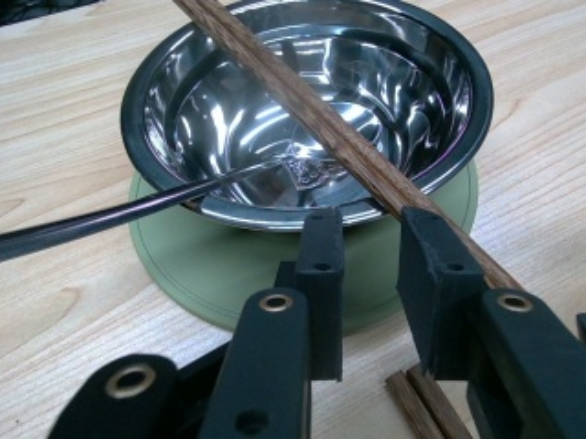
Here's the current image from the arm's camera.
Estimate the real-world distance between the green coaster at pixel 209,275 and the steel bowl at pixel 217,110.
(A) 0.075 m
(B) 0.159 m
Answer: A
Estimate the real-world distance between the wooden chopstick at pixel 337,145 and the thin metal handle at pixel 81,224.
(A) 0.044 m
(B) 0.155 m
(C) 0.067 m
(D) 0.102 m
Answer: C
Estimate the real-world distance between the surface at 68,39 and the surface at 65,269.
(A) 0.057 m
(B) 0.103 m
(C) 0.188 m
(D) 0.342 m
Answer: C
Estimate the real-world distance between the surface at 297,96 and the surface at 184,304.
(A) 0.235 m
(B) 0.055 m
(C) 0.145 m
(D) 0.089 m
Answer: D
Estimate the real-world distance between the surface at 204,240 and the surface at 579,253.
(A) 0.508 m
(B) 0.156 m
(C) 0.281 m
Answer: B
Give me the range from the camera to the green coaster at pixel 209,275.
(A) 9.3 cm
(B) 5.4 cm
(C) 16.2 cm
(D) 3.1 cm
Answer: C
